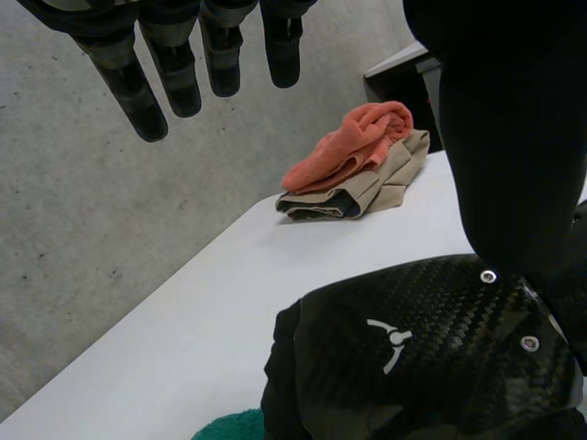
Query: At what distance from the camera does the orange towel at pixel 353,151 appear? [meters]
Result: 0.556 m.
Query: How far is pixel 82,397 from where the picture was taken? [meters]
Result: 0.464 m.
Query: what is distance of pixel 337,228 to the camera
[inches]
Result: 22.8 in.
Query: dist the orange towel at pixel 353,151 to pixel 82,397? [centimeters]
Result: 50.7 cm.
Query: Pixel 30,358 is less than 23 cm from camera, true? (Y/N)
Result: N.
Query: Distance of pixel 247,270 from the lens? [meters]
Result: 0.589 m.
